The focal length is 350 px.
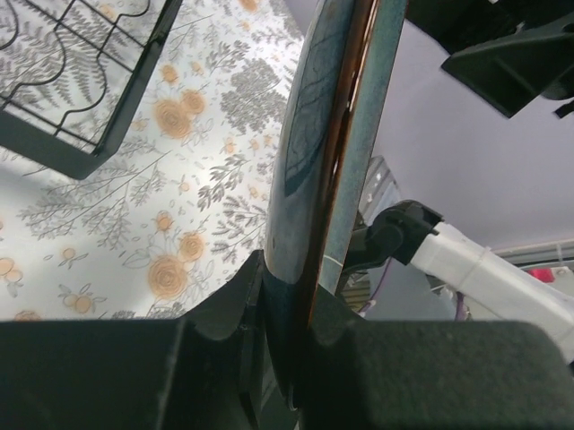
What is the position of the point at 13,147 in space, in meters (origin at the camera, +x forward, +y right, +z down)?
(0.237, -0.182, -0.048)

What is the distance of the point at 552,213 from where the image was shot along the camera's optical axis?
2.106 feet

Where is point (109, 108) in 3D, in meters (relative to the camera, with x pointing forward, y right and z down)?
(0.331, -0.161, -0.104)

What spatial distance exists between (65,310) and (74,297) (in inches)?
0.45

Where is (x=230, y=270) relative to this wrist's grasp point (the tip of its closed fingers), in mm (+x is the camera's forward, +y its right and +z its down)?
(242, -54, 40)

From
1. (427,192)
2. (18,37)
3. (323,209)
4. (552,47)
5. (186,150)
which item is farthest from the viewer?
(427,192)

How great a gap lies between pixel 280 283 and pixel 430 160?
69.7cm

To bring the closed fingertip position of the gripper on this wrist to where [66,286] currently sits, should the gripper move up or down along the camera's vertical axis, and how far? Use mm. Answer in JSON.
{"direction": "down", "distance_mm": 35}

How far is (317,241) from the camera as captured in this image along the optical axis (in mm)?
81

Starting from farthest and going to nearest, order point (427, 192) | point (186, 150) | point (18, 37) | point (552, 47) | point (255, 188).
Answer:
point (427, 192) → point (255, 188) → point (186, 150) → point (18, 37) → point (552, 47)

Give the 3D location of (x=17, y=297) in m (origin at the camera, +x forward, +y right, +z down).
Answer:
(0.247, -0.187, 0.057)

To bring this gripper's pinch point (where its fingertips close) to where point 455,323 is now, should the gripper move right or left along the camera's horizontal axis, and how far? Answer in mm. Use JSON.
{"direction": "right", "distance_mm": 18}

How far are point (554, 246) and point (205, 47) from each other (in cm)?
70.4

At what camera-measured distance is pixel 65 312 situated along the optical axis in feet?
0.875

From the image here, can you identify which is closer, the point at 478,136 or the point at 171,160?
the point at 171,160

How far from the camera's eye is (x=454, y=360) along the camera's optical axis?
1.23 inches

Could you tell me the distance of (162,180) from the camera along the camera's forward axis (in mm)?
355

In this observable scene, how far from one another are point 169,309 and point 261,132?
10.62 inches

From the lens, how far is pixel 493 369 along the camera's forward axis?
3.1 cm

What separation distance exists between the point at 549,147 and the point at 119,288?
68.3 centimetres

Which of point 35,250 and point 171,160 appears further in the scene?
point 171,160

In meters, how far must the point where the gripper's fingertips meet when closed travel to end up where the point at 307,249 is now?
0.069

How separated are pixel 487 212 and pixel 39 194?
742 millimetres

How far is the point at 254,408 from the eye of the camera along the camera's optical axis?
90 millimetres

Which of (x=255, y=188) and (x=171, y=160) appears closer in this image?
(x=171, y=160)

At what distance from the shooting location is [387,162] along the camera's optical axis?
2.461 ft

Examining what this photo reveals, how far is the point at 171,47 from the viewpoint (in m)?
0.406
